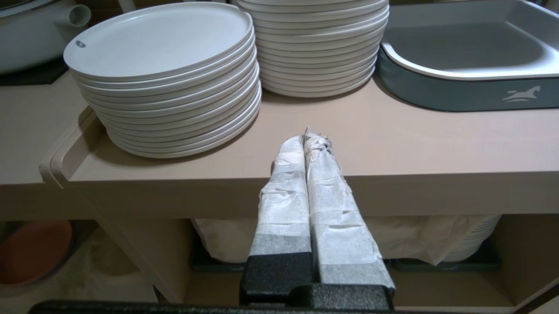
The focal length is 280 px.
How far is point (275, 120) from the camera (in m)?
0.420
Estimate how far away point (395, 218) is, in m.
0.584
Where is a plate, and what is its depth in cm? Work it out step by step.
Pixel: (144, 40)
Edges: (66, 62), (251, 21)
Apparent span = √((251 − 66)² + (62 − 21)²) = 189 px
Real span ≈ 22.8 cm
Depth = focal length × real span ÷ apparent span = 280 × 22.8 ÷ 189 = 33.8 cm
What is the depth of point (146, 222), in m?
0.538
